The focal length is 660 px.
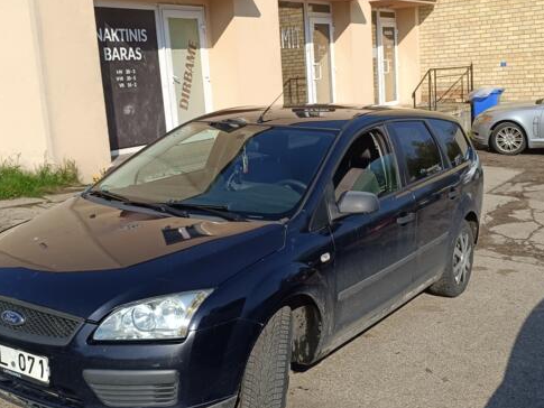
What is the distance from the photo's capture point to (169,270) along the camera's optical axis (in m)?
3.09

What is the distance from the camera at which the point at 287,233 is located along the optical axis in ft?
11.5

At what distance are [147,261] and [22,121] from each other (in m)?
6.10

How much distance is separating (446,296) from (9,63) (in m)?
6.15

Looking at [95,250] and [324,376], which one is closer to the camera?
[95,250]

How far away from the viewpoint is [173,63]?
10723mm

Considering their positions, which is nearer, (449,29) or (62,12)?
(62,12)

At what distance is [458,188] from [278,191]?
2.03 meters

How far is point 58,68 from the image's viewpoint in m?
8.41

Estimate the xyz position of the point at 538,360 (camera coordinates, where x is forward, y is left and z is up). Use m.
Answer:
(4.30, -1.77, -1.04)

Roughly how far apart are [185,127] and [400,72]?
14.7m

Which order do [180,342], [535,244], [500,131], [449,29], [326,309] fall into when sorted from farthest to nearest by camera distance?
[449,29], [500,131], [535,244], [326,309], [180,342]

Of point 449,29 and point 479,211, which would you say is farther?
point 449,29

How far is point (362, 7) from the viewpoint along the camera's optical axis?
48.7 ft

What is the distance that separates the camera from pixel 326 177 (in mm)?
3904

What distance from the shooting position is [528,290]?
5.70 metres

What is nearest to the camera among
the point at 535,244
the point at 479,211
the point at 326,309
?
the point at 326,309

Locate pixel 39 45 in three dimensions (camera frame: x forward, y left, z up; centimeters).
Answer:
(818, 285, 195)

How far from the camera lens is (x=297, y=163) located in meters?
4.06

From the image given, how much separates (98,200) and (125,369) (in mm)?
1626

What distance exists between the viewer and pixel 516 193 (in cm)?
987

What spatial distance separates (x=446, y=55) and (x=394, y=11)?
1927 mm

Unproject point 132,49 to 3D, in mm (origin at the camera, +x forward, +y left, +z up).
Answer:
(10039, 2103, 2333)
